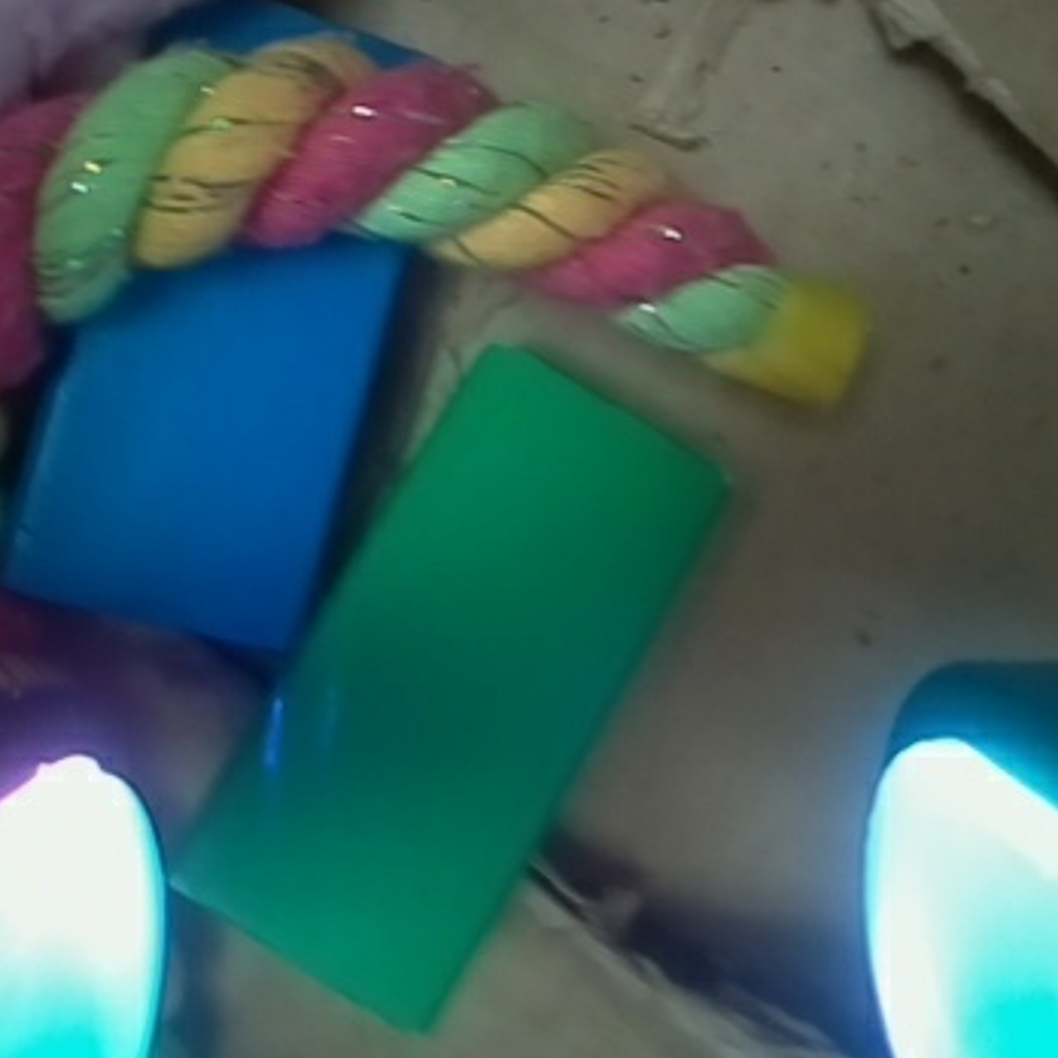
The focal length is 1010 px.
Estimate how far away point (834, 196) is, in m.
0.133
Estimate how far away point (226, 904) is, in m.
0.099
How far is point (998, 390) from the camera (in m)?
0.132
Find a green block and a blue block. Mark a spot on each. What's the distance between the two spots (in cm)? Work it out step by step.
Green block: pixel (366, 834), depth ≈ 10.2 cm
Blue block: pixel (177, 497), depth ≈ 10.5 cm
Difference across the image ≈ 4.0 cm
Depth difference = 10.5 - 10.2 = 0.3 cm
Distance = sqrt(difference across the image^2 + depth difference^2) = sqrt(4.0^2 + 0.3^2) = 4.0 cm
